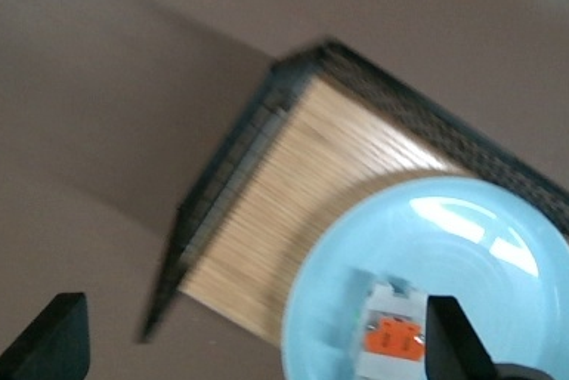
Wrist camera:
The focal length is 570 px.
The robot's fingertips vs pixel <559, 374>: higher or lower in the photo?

higher

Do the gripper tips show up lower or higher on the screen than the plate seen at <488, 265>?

lower

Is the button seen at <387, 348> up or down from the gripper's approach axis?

down

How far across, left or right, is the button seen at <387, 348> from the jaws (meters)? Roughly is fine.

right: 0.06 meters

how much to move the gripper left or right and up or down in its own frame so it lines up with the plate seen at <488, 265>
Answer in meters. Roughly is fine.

right: 0.13 meters, then down: 0.05 meters

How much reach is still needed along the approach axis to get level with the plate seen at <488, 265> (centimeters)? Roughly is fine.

18 centimeters

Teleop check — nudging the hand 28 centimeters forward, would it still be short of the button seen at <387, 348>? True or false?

false

